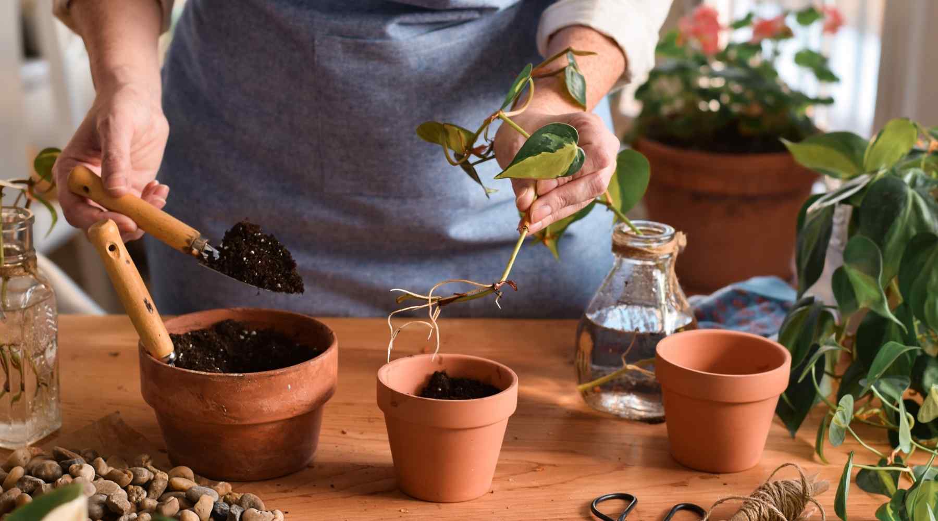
| farther from lens, the clear glass jar at <631, 323> or the large terracotta pot at <243, 402> | the clear glass jar |
| the large terracotta pot at <243, 402> span across | 0.14 m |
| width across the clear glass jar at <631, 323> | 0.10 m |
| object length the clear glass jar at <631, 323> | 0.17 m |
